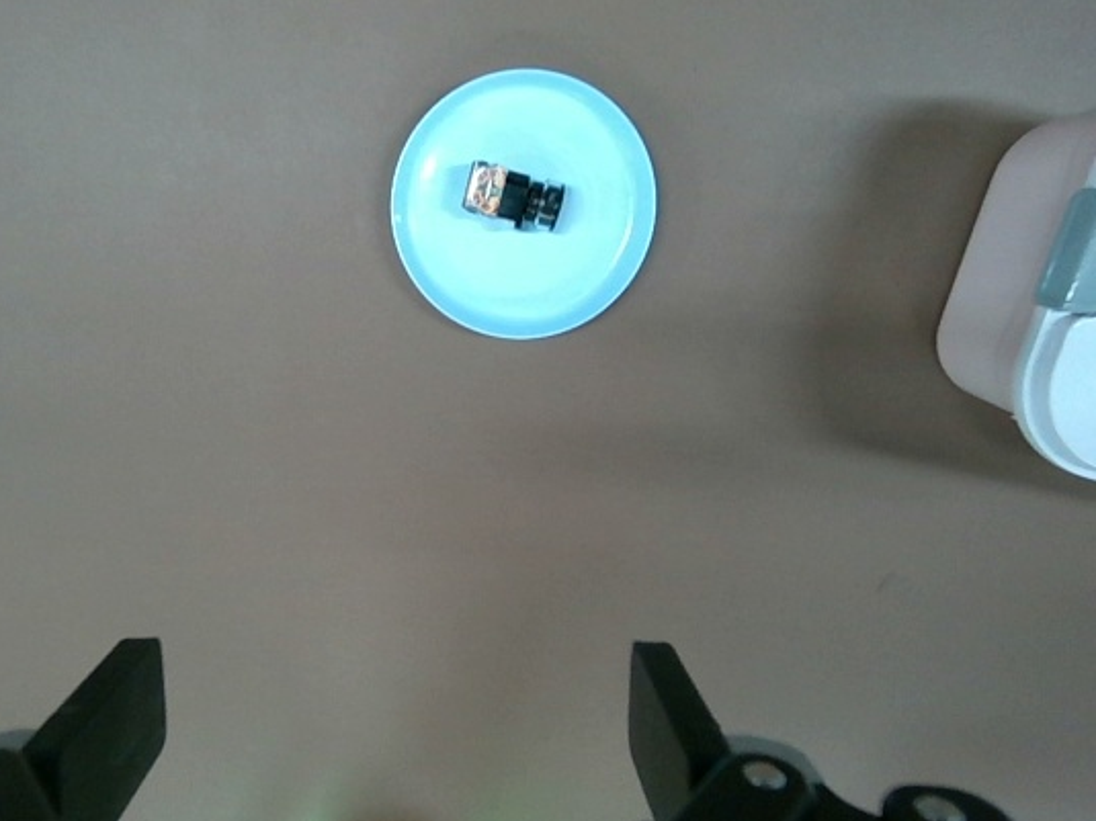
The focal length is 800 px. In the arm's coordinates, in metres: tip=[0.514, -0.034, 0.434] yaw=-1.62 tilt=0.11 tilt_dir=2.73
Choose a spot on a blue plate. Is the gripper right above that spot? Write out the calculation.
Blue plate: pixel (511, 283)
Where the gripper would land: (456, 357)
Gap right in the image ≈ 0.040 m
Gap up in the image ≈ 0.056 m
Image right, in the arm's axes = (cos(yaw), sin(yaw)) = (cos(-1.62), sin(-1.62)) = (-0.049, -0.999)
Image up, in the arm's axes = (-sin(yaw), cos(yaw)) = (0.999, -0.049)
Move = gap right × image right + gap up × image up = 0.040 × (-0.049, -0.999) + 0.056 × (0.999, -0.049) = (0.054, -0.043) m
New position = tip + move = (0.514, -0.034) + (0.054, -0.043) = (0.568, -0.077) m
Length of the move = √(0.054² + (-0.043)²) = 0.069 m
Lined up (within 0.02 m)? 0.069 ≥ 0.02, so no
